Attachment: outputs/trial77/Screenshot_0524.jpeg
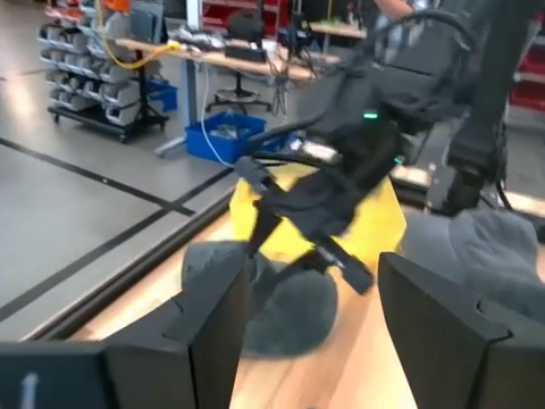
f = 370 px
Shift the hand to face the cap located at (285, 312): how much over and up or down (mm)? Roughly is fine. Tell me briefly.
The move is 8 millimetres to the left and 195 millimetres down.
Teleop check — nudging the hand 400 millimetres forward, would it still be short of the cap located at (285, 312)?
no
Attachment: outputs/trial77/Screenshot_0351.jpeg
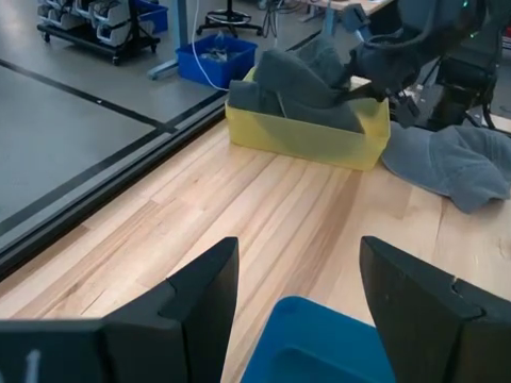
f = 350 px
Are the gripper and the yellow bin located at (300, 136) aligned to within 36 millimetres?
no
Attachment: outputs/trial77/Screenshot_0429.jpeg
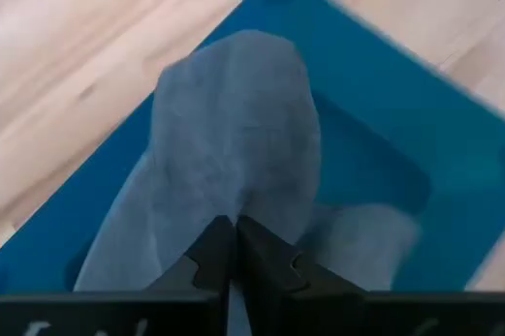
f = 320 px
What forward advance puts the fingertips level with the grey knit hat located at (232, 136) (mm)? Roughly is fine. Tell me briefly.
Roughly 29 millimetres ahead of the tips.
